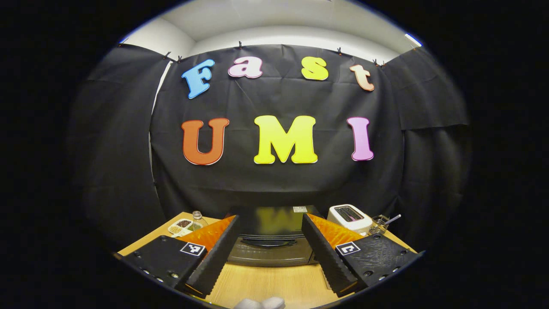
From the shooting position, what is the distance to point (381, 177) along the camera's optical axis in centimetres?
63.9

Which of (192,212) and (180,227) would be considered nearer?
(180,227)

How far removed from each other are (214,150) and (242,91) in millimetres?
402

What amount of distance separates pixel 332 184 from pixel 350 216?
299 mm

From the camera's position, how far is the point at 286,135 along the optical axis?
682 millimetres

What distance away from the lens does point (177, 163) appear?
25.86 inches

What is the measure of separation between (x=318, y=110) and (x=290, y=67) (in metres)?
0.369

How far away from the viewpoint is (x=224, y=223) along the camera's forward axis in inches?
4.79

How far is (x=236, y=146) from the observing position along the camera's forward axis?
0.677m

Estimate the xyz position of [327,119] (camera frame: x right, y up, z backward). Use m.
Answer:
(0.305, 0.249, -0.693)

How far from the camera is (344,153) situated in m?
0.678

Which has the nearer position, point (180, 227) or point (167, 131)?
point (180, 227)

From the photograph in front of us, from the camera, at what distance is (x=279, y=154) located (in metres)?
0.684

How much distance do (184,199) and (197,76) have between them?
0.899 metres

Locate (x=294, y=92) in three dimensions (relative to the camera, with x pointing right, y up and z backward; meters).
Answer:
(0.122, 0.421, -0.683)

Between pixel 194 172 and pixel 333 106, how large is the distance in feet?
2.931

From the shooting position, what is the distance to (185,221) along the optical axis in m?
0.493

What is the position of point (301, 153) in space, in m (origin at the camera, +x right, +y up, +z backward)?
(0.147, 0.026, -0.683)

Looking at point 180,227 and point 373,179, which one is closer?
point 180,227

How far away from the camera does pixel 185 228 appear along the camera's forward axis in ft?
1.432
